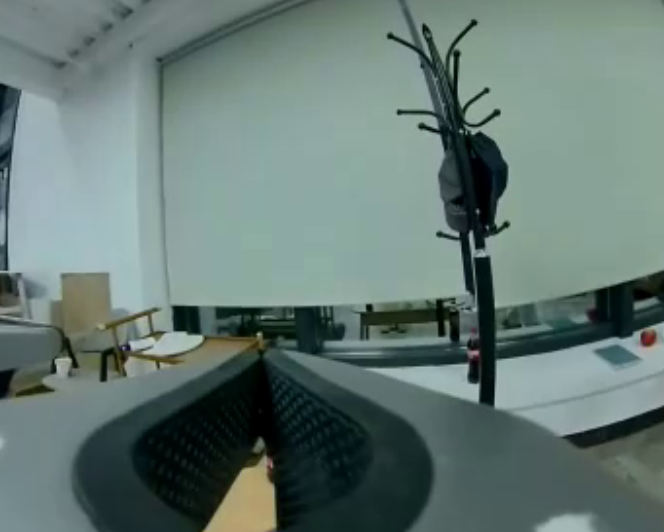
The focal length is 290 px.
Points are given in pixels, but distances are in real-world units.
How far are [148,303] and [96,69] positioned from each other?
76.47 inches

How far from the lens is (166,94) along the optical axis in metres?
1.608

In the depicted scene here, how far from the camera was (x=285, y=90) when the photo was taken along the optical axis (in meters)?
1.422

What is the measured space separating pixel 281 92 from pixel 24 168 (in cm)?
293.0

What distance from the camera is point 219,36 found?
1449 mm

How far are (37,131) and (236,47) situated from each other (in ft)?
7.708

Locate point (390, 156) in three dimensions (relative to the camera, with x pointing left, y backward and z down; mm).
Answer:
(-293, -1355, -510)

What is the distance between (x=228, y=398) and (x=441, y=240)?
1.375m

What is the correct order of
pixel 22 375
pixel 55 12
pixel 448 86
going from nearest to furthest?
1. pixel 448 86
2. pixel 55 12
3. pixel 22 375

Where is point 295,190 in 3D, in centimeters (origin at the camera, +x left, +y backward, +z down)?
(18.6, -147.6, -39.1)

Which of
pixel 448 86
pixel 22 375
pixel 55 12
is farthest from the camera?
pixel 22 375

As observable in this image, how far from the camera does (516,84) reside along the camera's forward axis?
3.832ft

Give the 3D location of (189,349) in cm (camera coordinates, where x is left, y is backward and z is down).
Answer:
(57.4, -114.0, 37.1)

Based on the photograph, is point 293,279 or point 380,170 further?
point 293,279

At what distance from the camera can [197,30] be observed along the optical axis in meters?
1.411

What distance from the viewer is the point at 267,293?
157.5 cm

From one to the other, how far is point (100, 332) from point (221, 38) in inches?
81.75

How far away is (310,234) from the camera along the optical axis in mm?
1487

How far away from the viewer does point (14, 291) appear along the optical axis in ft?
5.879

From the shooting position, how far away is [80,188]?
5.354ft

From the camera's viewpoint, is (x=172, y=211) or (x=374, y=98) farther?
(x=172, y=211)

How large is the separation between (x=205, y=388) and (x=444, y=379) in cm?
148.3

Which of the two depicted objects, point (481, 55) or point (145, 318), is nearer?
point (481, 55)
